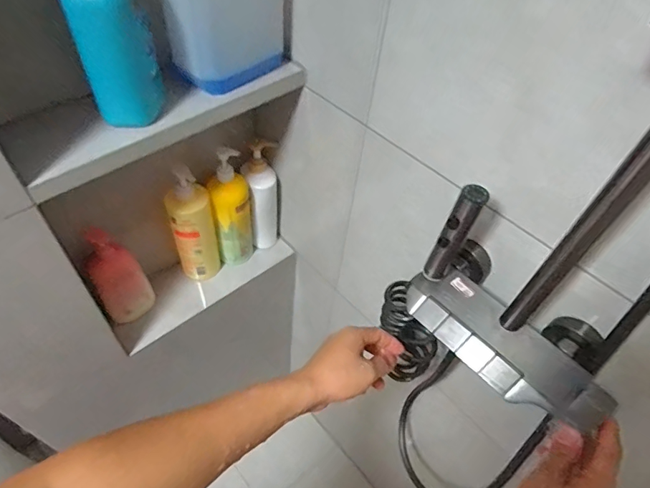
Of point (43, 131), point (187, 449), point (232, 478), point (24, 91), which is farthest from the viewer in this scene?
point (232, 478)

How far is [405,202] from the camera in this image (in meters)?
0.830

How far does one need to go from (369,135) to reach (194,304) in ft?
1.579

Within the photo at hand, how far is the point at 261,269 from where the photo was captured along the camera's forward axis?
0.949 meters

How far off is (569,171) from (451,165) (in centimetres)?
11.9

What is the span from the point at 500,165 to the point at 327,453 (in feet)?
3.779

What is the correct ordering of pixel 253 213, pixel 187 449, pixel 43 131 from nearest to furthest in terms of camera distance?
pixel 187 449
pixel 43 131
pixel 253 213

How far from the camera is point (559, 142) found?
1.465ft

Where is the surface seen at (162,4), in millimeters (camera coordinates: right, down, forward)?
(-198, -289, 521)

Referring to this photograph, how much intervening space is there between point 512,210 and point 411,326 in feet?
0.762

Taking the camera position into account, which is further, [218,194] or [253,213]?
[253,213]

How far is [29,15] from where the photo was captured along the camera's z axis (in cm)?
43.4

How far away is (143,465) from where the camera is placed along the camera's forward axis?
0.323m

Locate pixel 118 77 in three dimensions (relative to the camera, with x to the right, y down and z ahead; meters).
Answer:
(-0.257, -0.206, 0.524)

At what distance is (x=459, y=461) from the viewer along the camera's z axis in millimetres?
902

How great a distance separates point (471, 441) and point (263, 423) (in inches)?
25.84

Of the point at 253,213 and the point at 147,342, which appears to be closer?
the point at 147,342

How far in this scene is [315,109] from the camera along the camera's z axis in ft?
2.376

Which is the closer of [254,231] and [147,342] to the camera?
[147,342]

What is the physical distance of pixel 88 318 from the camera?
0.680m

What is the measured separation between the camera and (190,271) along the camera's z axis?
0.873 m

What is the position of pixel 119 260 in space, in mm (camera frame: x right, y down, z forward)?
(-376, 30, 752)

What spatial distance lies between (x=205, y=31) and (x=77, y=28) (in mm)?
167
